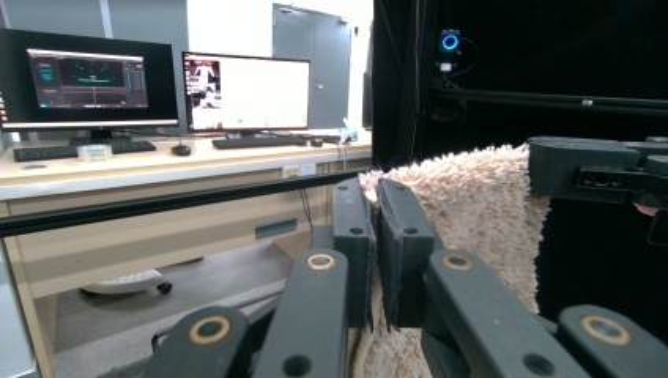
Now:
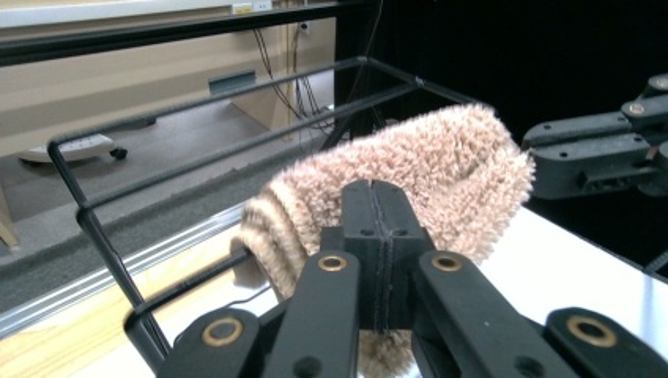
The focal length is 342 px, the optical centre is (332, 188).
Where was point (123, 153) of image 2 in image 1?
[168, 287]
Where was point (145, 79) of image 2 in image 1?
[202, 225]
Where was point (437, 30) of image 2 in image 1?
hidden
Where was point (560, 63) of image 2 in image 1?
[582, 223]
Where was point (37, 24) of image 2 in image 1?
[132, 185]
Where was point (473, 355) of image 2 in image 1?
on the gripper
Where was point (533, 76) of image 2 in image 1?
[558, 233]
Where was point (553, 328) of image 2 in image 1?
on the gripper
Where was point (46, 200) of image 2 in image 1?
[90, 332]
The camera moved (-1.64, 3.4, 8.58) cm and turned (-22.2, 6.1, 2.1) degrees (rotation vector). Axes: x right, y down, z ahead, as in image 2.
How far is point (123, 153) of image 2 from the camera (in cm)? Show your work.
Match in image 1: (168, 287)
Lens distortion: small
Corrected for the turn = (168, 287) rotated by (22.2, -6.1, -2.1) degrees = (129, 160)
Disparity in y = 160 - 153 = 7 px, too small to triangulate
Estimated depth ≈ 155.8 cm
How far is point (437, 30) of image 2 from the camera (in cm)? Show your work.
Match in image 1: hidden, so can't triangulate
Estimated depth ≈ 133.5 cm
